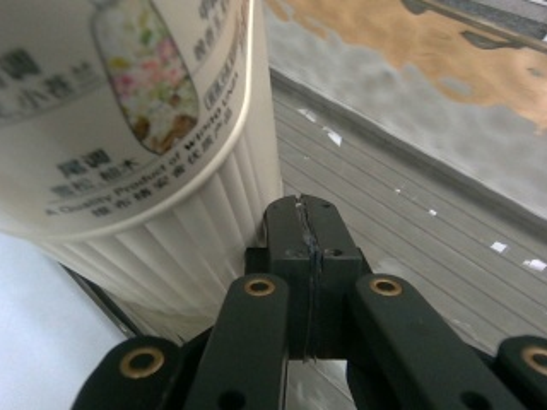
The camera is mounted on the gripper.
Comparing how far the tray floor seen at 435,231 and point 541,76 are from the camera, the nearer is point 541,76.
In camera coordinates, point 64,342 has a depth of 0.162 m.
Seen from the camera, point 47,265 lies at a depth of 0.181 m.
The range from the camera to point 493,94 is 0.149 m.
